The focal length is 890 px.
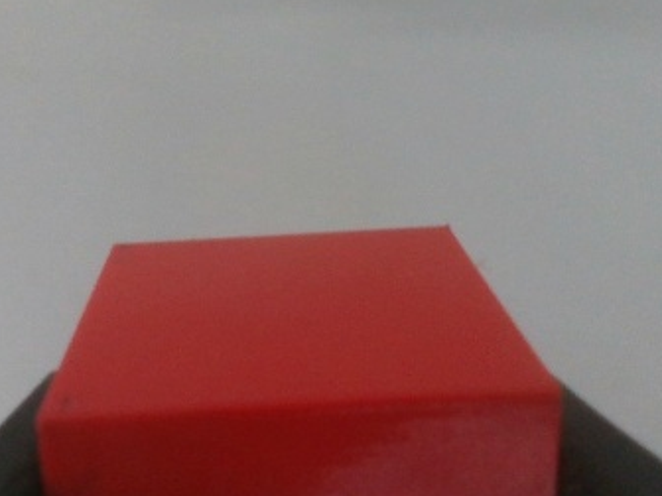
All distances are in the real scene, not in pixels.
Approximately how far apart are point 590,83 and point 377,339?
0.441ft

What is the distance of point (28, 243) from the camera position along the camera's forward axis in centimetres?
21.4

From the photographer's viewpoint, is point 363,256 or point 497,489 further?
point 363,256

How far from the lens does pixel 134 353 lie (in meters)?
0.100

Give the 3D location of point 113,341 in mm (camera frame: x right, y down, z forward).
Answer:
(-25, 11, 104)

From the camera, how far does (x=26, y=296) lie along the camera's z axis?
0.218 metres

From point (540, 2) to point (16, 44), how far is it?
0.398ft

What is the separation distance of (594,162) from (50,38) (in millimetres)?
133

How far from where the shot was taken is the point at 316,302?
115 mm

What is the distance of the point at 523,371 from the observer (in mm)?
102

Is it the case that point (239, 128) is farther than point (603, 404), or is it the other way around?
point (603, 404)

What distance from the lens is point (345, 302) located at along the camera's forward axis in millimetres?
115

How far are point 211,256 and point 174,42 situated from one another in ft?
0.282

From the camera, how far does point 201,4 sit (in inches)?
7.92

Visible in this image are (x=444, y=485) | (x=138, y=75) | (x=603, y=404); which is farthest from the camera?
(x=603, y=404)

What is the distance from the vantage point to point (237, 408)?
0.086m

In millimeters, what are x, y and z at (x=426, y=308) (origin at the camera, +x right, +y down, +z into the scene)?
(12, 8, 117)

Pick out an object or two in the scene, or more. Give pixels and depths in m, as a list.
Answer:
- red cube (296, 386): 0.090 m
